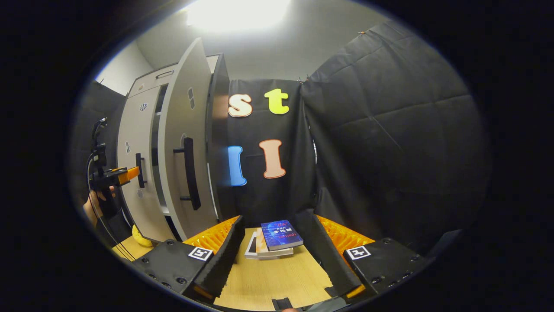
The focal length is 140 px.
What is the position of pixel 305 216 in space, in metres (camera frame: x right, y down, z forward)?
(0.227, 0.530, 1.050)

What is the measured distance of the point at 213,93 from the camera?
0.41 m

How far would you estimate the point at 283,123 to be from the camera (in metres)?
1.07

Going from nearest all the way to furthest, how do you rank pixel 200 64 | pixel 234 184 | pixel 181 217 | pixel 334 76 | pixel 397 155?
pixel 181 217
pixel 200 64
pixel 397 155
pixel 334 76
pixel 234 184

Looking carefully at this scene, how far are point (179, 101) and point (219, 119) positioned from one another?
1.107 feet

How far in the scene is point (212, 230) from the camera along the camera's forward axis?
0.10 metres

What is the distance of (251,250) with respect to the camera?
573mm

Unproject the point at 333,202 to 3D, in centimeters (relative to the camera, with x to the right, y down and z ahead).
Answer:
(41.2, 36.0, 92.3)

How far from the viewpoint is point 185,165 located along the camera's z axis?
0.658ft

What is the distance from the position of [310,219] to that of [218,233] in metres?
1.09

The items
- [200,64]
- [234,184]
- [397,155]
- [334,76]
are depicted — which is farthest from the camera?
[234,184]

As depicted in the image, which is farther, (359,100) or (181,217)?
(359,100)

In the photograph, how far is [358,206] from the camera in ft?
2.22

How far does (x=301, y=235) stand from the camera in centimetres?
101.1

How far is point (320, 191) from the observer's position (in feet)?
3.32

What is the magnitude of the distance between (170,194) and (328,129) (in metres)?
0.88

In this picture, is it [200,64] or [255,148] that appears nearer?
[200,64]

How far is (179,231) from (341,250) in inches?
10.32

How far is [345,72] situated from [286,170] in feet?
2.86

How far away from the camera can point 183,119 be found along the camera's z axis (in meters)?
0.24

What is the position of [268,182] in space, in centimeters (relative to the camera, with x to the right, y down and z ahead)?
(-6.7, 19.5, 103.2)

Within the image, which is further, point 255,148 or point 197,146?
point 255,148

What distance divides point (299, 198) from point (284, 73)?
1.29 meters
